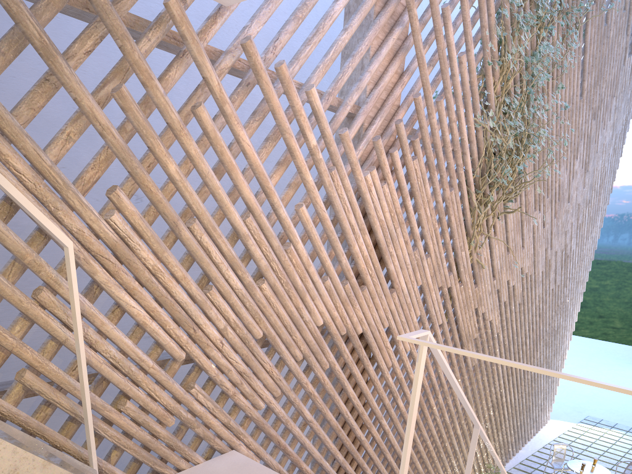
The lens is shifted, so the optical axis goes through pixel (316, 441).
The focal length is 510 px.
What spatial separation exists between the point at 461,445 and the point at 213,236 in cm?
278

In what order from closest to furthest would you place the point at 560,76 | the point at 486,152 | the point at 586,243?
the point at 486,152 → the point at 560,76 → the point at 586,243

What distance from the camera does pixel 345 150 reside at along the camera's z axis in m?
1.71

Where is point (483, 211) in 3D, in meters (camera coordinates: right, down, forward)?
(0.87, -1.19, 2.63)

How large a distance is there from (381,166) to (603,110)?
11.6ft

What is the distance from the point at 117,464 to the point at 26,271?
123 cm

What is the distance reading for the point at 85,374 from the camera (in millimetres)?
1135

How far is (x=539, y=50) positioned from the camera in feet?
8.89

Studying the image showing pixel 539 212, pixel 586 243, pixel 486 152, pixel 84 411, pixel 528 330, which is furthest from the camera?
pixel 586 243

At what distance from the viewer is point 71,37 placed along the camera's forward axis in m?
2.34

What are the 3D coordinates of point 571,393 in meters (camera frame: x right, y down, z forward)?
(3.85, -0.72, 7.66)

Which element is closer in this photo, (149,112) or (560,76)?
(149,112)

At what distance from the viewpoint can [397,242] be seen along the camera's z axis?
212 centimetres

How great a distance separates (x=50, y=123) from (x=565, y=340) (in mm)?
5234

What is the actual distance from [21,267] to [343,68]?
127 centimetres

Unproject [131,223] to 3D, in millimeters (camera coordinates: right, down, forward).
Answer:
(-422, -500, 1164)

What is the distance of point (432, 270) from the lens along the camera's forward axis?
2.46 meters

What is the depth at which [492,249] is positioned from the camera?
3.05m

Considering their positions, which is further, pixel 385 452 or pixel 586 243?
pixel 586 243

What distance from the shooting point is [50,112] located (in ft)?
7.77

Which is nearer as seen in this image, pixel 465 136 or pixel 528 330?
pixel 465 136

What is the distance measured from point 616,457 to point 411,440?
521cm

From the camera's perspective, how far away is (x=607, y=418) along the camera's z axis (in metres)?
6.68
